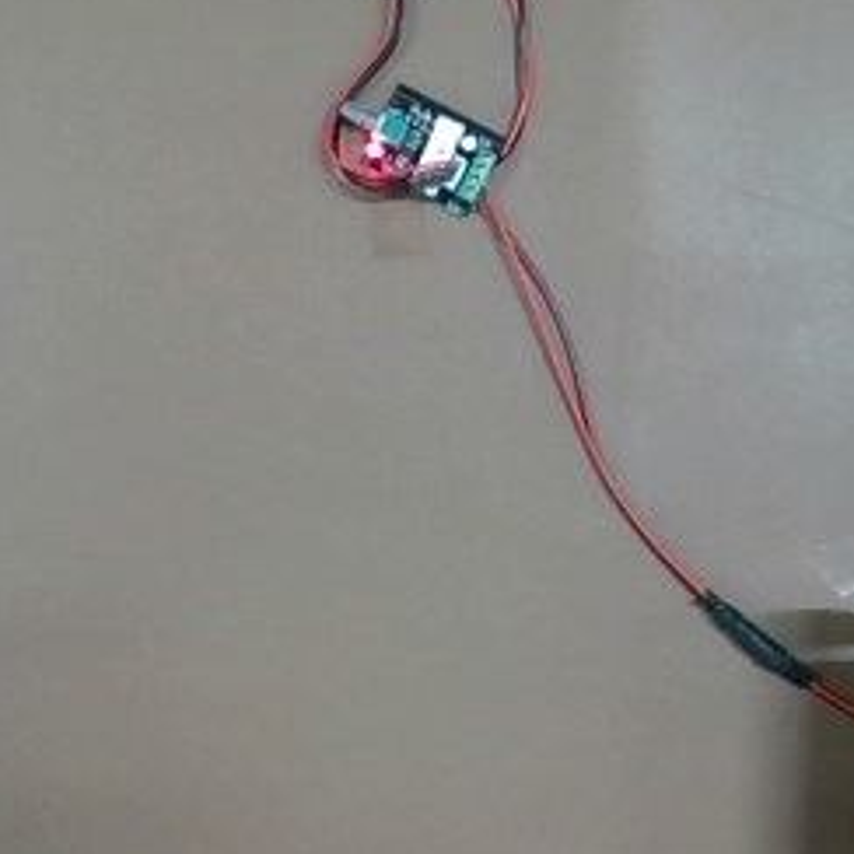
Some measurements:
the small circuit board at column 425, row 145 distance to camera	0.539 meters
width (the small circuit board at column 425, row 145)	0.033 meters
